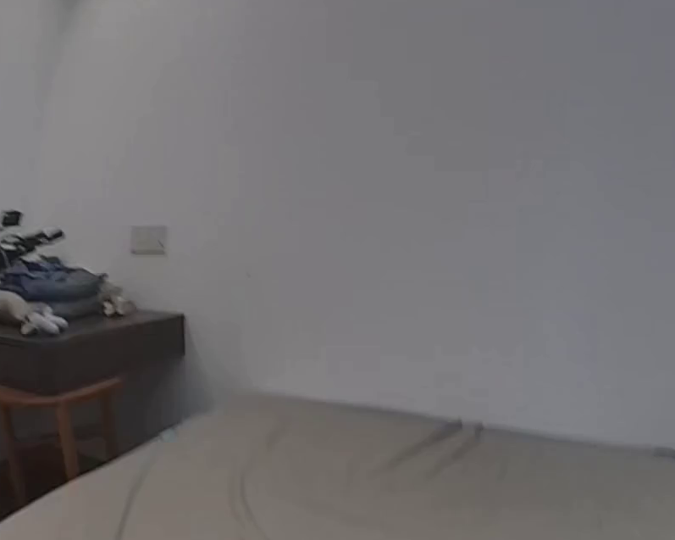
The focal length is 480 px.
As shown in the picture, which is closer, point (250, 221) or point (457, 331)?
point (457, 331)

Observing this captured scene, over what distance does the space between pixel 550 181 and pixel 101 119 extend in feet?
5.481

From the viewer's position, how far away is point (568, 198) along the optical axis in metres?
1.214

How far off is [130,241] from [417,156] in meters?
1.060

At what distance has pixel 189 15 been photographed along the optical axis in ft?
5.464

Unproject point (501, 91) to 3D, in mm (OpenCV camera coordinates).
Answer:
(427, -524, 1283)

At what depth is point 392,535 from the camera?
72.2 centimetres

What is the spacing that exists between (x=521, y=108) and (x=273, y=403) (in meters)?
1.114

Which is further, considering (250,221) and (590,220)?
(250,221)

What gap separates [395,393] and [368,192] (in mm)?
591

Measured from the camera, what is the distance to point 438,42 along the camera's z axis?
4.423ft

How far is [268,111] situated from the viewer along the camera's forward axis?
1.532 metres

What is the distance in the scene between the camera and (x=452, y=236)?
4.348 feet

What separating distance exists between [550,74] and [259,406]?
4.154 feet

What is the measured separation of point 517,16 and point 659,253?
812 mm

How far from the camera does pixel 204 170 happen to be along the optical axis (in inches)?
63.55

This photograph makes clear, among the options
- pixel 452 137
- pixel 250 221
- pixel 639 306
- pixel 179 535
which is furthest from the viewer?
pixel 250 221

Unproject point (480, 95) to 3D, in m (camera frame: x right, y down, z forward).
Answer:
(0.371, -0.512, 1.303)

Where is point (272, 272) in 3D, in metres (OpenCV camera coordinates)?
(-0.203, 0.003, 1.521)

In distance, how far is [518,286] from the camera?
1.258 metres

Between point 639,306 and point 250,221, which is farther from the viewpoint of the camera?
point 250,221

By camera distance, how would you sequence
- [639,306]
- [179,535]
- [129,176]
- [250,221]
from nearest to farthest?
[179,535]
[639,306]
[250,221]
[129,176]

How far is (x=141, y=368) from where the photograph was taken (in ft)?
4.734
